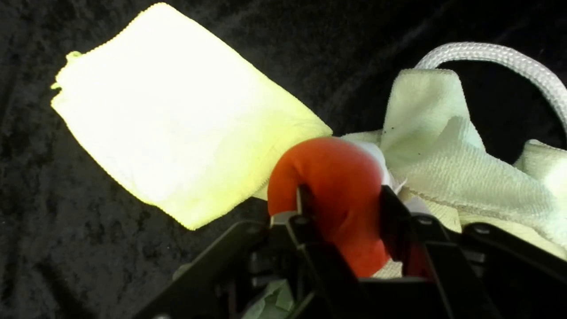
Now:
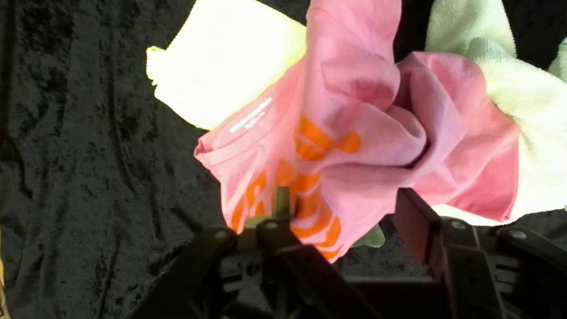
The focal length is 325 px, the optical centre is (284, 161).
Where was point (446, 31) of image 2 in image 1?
[407, 108]
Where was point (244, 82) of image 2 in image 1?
[173, 114]
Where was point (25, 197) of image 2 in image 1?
out of view
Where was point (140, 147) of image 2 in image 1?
[22, 171]
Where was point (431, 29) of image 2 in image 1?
[391, 104]
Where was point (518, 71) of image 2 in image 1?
[484, 156]
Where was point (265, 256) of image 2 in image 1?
on the gripper
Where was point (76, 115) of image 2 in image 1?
out of view
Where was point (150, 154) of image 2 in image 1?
[32, 183]
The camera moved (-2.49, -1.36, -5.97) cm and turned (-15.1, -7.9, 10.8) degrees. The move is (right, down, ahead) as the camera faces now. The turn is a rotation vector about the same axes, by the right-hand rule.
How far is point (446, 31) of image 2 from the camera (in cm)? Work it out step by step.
In image 1: (407, 108)
Lens distortion: small
With the camera's turn undone = (407, 108) rotated by (15.1, 7.9, -10.8) degrees = (453, -25)
Shift in y = -25 - 31 = -56 px
Pixels from centre = -25 - 161 = -186 px
Depth = (focal length × move down - pixels from centre × move ahead) / shift = (325 × (-1.36) - (-186) × (-5.97)) / (-56) = (-442 - 1110.42) / (-56) = -1552.42 / (-56) = 27.7 cm
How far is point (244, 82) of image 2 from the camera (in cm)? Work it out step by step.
In image 1: (173, 114)
Lens distortion: small
With the camera's turn undone = (173, 114) rotated by (15.1, 7.9, -10.8) degrees = (200, 44)
Shift in x = 200 - 244 = -44 px
Pixels from centre = 200 - 284 = -84 px
Depth = (focal length × move right - pixels from centre × move ahead) / shift = (325 × (-2.49) - (-84) × (-5.97)) / (-44) = (-809.25 - 501.48) / (-44) = -1310.73 / (-44) = 29.8 cm
